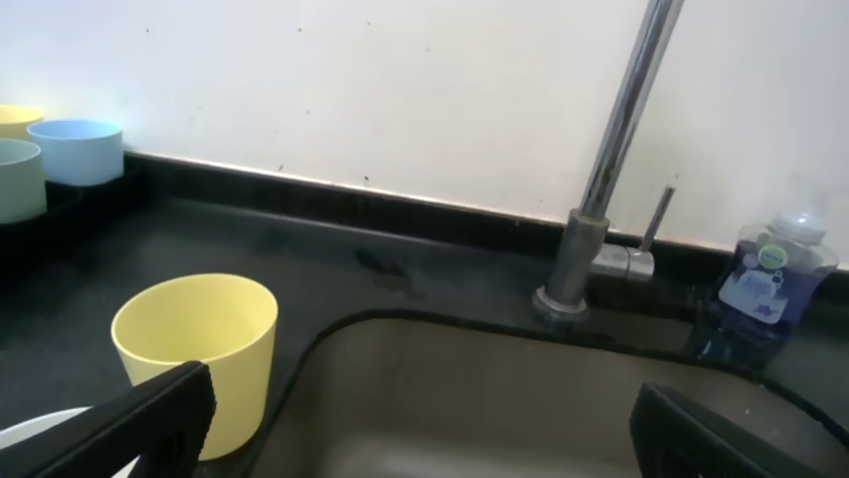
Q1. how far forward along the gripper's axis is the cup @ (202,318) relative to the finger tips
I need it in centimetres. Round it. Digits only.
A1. 14

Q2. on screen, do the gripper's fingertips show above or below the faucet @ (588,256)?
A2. below

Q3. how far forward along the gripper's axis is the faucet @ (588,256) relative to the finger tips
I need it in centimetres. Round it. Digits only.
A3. 27

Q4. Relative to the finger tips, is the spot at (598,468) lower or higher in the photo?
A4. lower

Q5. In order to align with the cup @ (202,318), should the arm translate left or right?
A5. left

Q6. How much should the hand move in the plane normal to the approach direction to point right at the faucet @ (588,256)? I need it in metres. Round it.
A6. right 0.15; down 0.12

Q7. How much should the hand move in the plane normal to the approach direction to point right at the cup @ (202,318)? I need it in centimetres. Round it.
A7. left 14; down 9

